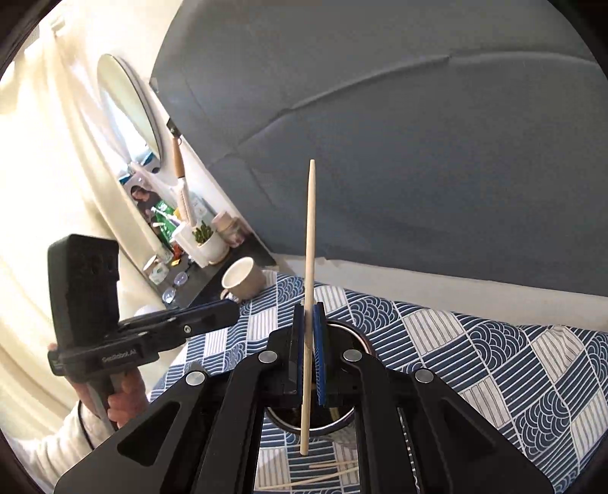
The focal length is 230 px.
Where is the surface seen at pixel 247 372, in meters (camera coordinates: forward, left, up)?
(0.069, 0.019, -0.040)

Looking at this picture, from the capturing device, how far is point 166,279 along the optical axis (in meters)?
0.84

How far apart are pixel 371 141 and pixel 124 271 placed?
3.836 ft

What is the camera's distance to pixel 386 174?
0.879 feet

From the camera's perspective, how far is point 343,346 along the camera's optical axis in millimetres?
92

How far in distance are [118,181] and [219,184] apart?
0.78 m

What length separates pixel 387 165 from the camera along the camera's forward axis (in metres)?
0.26

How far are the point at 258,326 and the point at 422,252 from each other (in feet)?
1.17

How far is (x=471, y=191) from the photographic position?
20.6cm

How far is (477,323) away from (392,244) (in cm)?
18.6

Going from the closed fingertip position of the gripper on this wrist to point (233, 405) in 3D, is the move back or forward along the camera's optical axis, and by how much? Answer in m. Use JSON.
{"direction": "back", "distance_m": 0.074}

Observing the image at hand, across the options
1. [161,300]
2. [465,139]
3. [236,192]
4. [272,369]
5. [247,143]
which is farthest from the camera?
[161,300]

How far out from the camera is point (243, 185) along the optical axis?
0.50 meters

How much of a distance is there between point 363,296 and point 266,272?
0.30m

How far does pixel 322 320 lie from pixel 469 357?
263mm

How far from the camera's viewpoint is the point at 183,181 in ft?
1.76

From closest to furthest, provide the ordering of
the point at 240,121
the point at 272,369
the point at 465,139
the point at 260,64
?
1. the point at 272,369
2. the point at 465,139
3. the point at 260,64
4. the point at 240,121

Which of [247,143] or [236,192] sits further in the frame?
[236,192]

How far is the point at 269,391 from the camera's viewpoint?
6.7cm

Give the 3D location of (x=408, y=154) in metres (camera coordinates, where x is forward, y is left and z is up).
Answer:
(0.228, -0.118, 0.110)

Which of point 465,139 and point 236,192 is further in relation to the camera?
point 236,192

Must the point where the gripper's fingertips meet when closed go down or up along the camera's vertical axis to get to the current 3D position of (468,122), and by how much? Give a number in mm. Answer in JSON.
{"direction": "up", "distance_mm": 160}

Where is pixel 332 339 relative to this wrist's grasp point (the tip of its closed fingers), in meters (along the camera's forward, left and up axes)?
(-0.033, -0.011, -0.001)

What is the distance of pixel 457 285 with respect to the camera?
1.023ft

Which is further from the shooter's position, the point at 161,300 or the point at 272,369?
the point at 161,300

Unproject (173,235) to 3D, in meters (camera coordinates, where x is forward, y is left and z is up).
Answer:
(0.629, 0.394, 0.052)

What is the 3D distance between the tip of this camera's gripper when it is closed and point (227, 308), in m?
0.06
